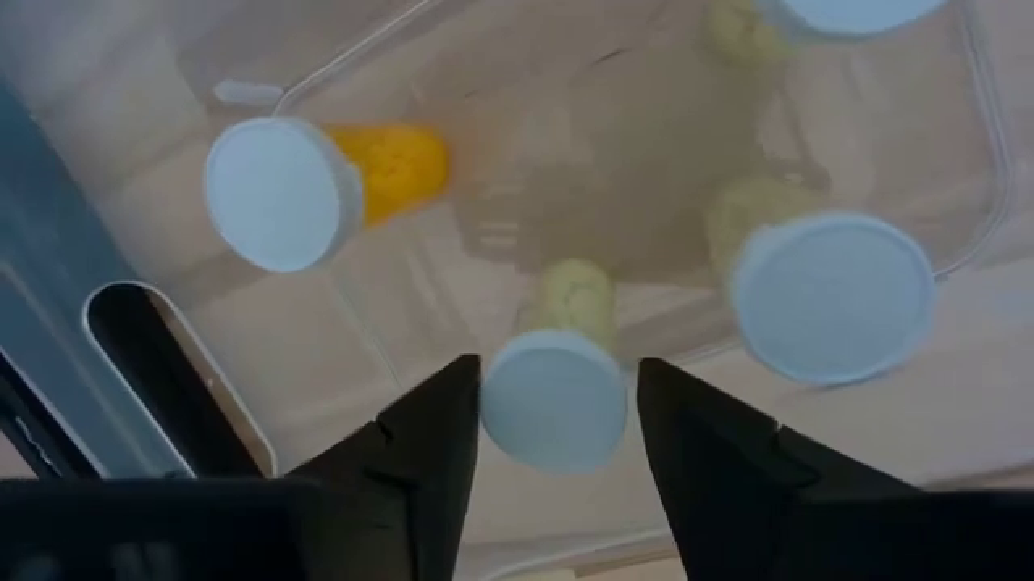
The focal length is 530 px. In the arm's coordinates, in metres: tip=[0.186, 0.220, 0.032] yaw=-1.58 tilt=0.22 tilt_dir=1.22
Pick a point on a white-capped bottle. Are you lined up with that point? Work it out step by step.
White-capped bottle: pixel (554, 396)
Going straight down, the gripper lands at: (569, 385)
Gap right in the picture: about -0.001 m
Gap up in the picture: about 0.005 m (measured parallel to the ground, though from here the point appears below the landing spot)
Picture right, in the arm's axes = (cos(yaw), sin(yaw)) = (cos(-1.58), sin(-1.58)) = (-0.009, -1.000)
Picture up, in the arm's axes = (-sin(yaw), cos(yaw)) = (1.000, -0.009)
Move = gap right * picture right + gap up * picture up = -0.001 * (-0.009, -1.000) + 0.005 * (1.000, -0.009) = (0.005, 0.001) m
Goal = tip + move = (0.186, 0.220) + (0.005, 0.001) = (0.191, 0.221) m
Length of the move = sqrt(0.005^2 + 0.001^2) = 0.005 m
Lined up (within 0.02 m)? 0.005 < 0.02, so yes
